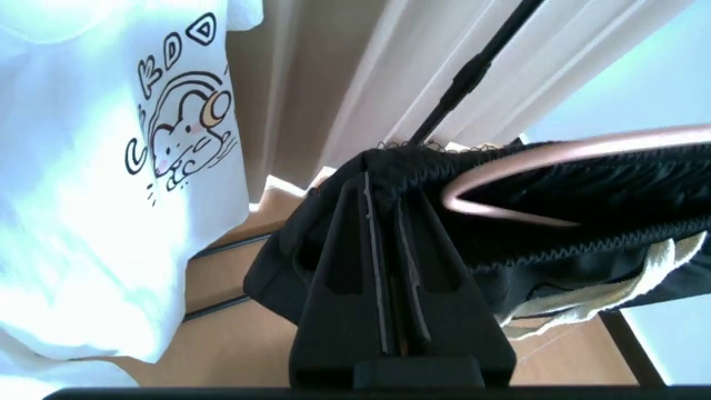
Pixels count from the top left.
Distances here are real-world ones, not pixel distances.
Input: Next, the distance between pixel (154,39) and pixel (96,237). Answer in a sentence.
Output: The estimated distance from pixel (96,237) to pixel (154,39) is 16.7 centimeters.
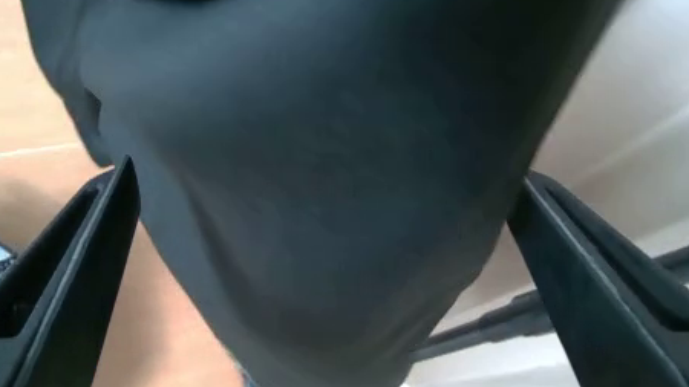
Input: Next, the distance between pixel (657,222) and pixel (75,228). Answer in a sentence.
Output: The estimated distance from pixel (75,228) to pixel (657,222) is 53.0 centimeters.
